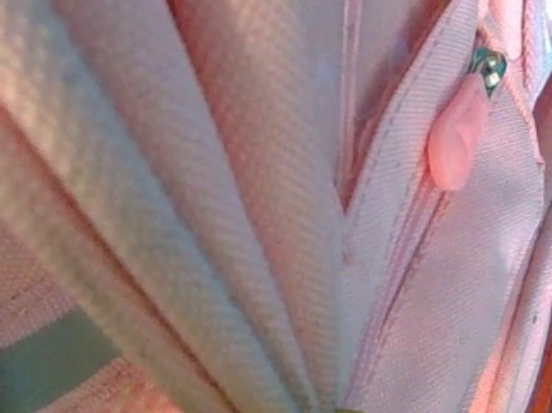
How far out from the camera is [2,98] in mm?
52

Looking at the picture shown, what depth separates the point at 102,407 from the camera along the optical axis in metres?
0.091

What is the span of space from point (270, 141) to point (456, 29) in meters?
0.092

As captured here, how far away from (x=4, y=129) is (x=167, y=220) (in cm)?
1.6

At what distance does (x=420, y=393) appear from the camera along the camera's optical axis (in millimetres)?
150

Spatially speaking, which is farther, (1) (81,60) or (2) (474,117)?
(2) (474,117)

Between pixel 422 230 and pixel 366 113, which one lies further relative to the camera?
pixel 422 230

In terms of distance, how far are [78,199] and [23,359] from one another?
39mm

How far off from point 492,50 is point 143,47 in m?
0.126

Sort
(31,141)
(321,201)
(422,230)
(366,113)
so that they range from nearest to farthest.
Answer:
(31,141) → (321,201) → (366,113) → (422,230)

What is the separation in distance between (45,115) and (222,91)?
0.068 feet

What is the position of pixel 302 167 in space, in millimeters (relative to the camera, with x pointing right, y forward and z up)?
(3, 74, 4)

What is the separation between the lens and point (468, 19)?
0.151 meters

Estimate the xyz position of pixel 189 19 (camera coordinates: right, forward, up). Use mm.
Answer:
(-8, 66, 18)

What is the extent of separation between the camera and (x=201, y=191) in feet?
0.213

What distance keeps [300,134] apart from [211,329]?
0.023 meters

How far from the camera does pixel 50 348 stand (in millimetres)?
86

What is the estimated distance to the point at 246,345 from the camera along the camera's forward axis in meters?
0.067

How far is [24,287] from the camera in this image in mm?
81

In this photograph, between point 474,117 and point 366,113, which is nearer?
point 366,113

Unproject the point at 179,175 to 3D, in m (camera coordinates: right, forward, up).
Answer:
(-0.009, 0.063, 0.003)

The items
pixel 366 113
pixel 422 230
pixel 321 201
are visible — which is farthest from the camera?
pixel 422 230

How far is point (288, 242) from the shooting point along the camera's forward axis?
75mm
